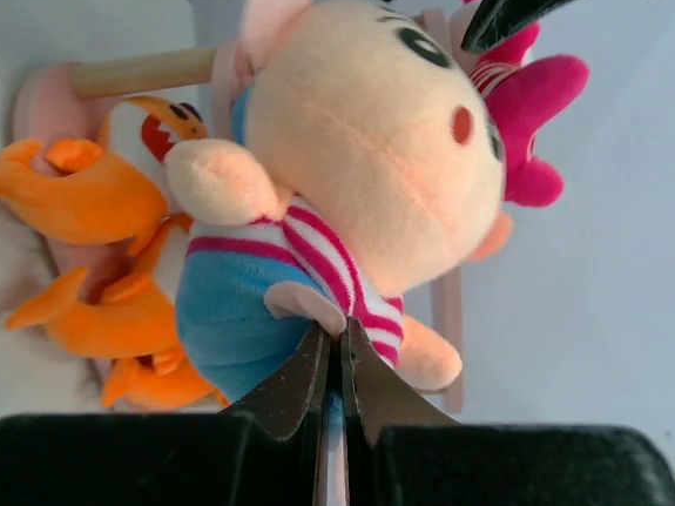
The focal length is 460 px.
* **Euclidean the doll seen at (360, 152)–the spot at pixel (384, 35) (centimeters):** 4.7
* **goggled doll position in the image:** Not visible.
* **camera-to-spot at pixel (201, 245) distance (centimeters):** 15.3
